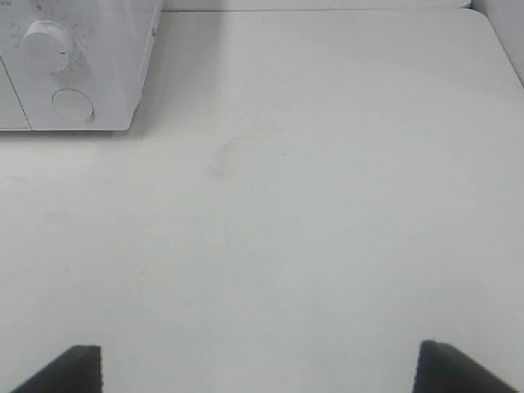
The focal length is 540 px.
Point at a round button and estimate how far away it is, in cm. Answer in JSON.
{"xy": [72, 104], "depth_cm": 46.6}
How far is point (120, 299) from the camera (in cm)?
39.7
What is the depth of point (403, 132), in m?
0.513
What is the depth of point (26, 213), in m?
0.457
